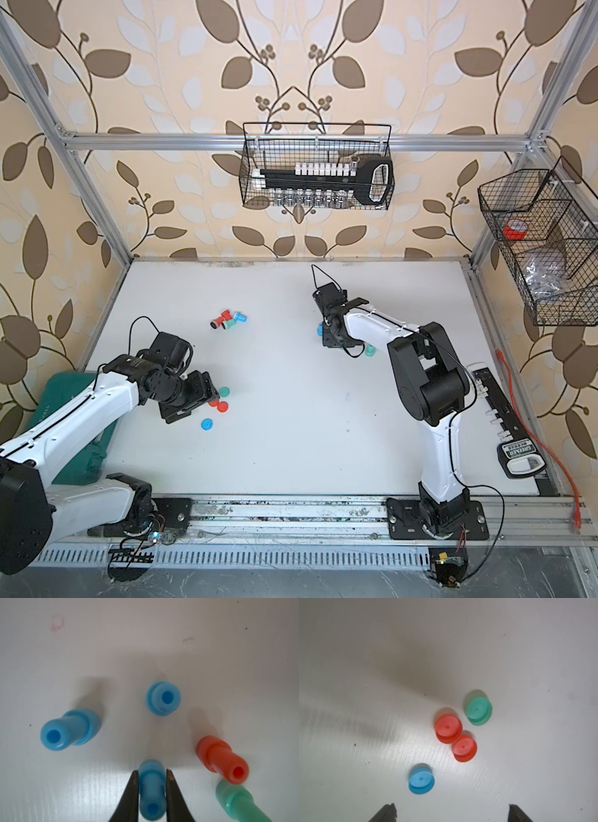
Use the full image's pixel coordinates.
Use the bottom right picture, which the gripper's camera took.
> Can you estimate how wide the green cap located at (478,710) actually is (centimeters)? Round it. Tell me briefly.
The physical width of the green cap located at (478,710) comes out to 3 cm.
